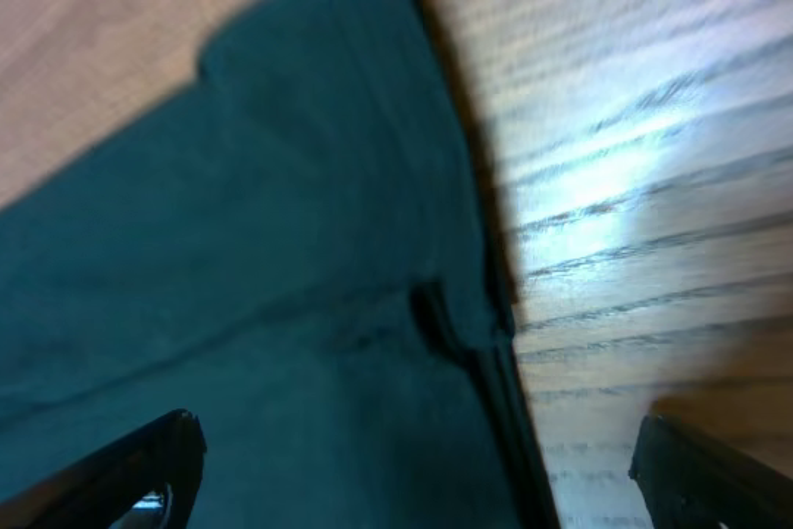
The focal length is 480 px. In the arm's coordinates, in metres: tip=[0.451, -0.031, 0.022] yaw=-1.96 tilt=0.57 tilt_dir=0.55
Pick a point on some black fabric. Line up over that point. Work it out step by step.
Black fabric: at (235, 274)
Going straight down, the gripper lands at: (476, 385)
Offset right in the image ~ -0.089 m
Offset up in the image ~ 0.023 m
Image right, in the arm's axes = (cos(yaw), sin(yaw)) = (cos(-1.96), sin(-1.96)) = (-0.379, -0.925)
Image up, in the arm's axes = (-sin(yaw), cos(yaw)) = (0.925, -0.379)
Move = offset right * image right + offset up * image up = -0.089 * (-0.379, -0.925) + 0.023 * (0.925, -0.379) = (0.055, 0.074) m
New position = tip + move = (0.451, -0.031) + (0.055, 0.074) = (0.506, 0.043) m
Length of the move = sqrt(0.055**2 + 0.074**2) = 0.092 m
Lined up already (within 0.02 m)? 0.092 >= 0.02, so no
